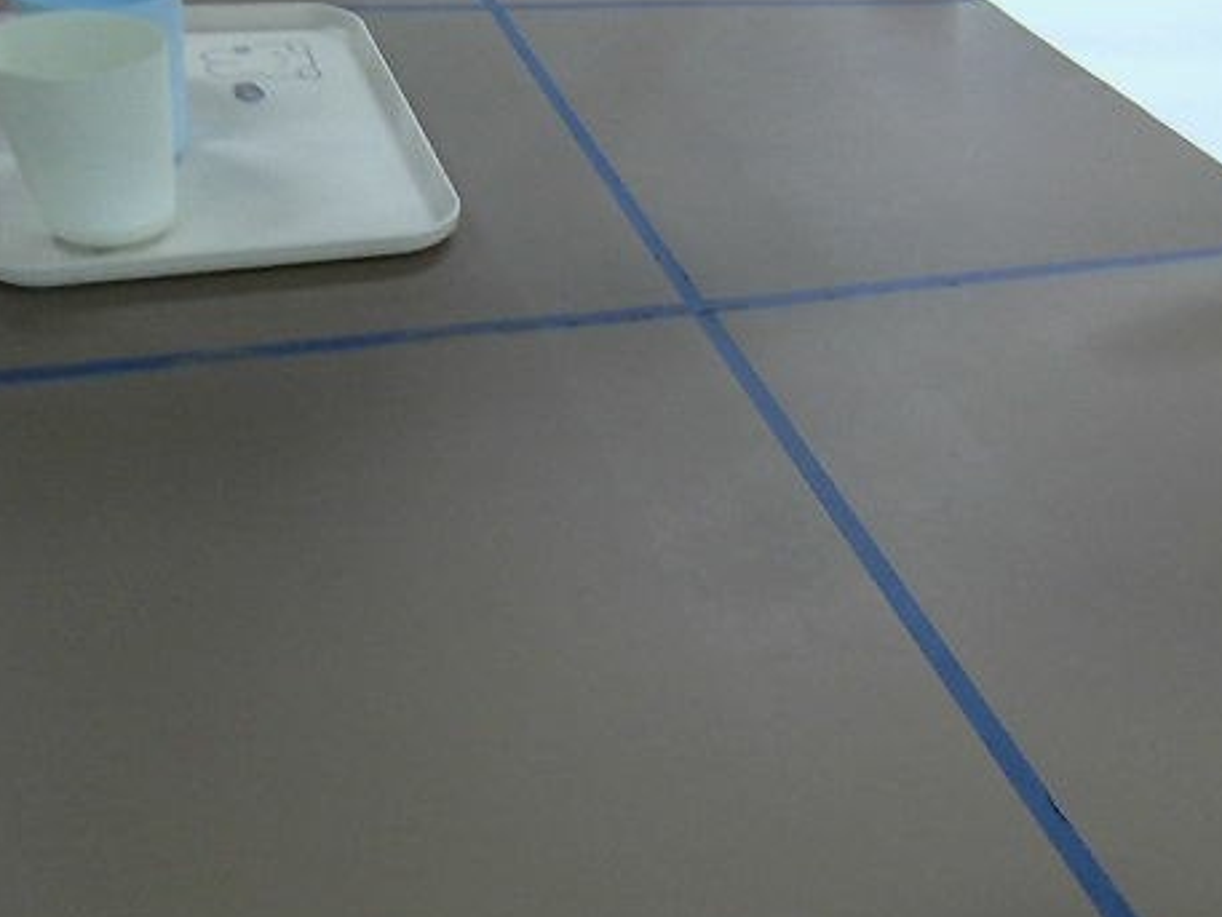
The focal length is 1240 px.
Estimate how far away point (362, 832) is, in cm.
35.3
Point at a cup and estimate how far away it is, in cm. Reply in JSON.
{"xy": [78, 81], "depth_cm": 50.2}
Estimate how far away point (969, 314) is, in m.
0.61
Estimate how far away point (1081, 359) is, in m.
0.59
